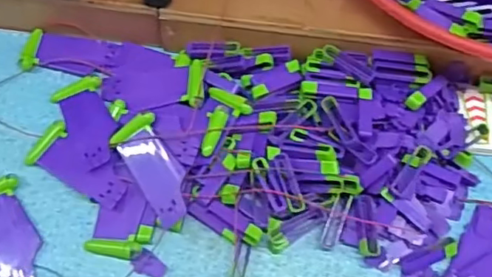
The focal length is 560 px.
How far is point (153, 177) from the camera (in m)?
0.428
